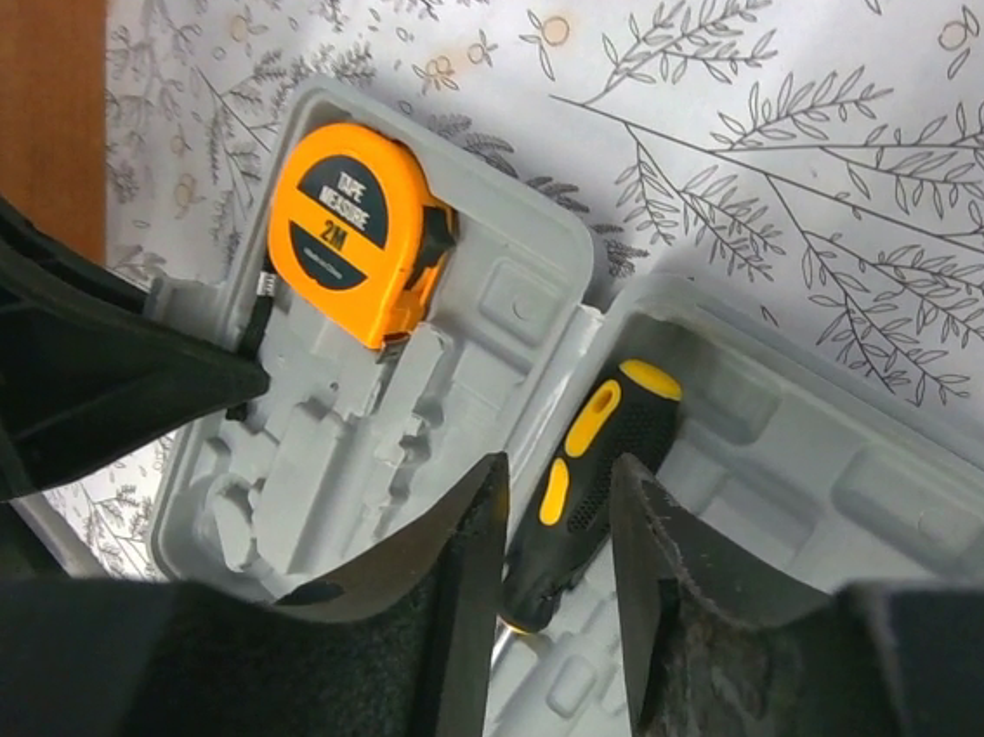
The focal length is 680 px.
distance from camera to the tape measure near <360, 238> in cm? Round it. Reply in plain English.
The tape measure near <360, 238> lies at roughly 20 cm from the camera.
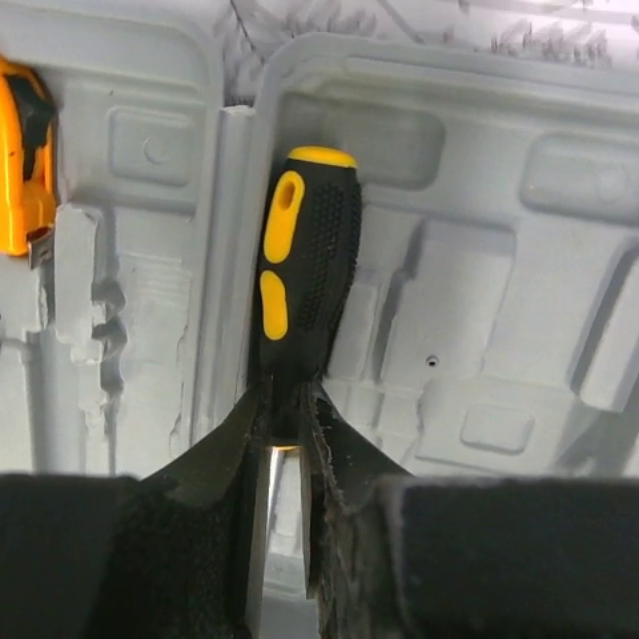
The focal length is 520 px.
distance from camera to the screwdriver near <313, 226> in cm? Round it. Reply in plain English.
The screwdriver near <313, 226> lies at roughly 12 cm from the camera.
